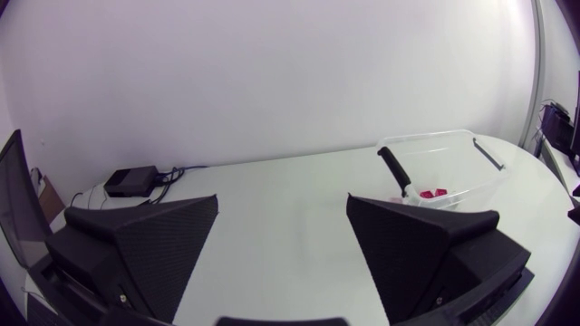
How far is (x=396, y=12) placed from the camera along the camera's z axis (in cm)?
44.4

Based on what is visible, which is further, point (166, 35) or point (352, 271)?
point (166, 35)

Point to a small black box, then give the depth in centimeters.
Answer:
(134, 179), 59.0 centimeters

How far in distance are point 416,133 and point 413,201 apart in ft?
1.806

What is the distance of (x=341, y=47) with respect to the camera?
1.688 ft

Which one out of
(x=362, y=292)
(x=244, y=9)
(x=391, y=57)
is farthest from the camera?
(x=391, y=57)

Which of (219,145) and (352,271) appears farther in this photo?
(219,145)

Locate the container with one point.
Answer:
(471,154)

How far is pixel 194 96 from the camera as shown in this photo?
0.574 metres

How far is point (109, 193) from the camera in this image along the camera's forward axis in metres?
0.586

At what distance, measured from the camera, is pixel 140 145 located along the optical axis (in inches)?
25.65

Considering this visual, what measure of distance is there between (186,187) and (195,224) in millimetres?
607

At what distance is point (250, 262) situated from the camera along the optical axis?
371 millimetres

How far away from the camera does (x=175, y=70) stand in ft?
1.729

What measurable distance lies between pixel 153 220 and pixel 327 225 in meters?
0.428

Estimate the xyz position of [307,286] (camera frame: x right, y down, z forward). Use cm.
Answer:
(4.8, 25.3, 31.1)

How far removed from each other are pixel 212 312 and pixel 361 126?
2.166 ft

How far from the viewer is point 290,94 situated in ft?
1.927

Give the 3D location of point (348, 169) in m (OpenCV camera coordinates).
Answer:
(0.199, 0.066, 0.586)
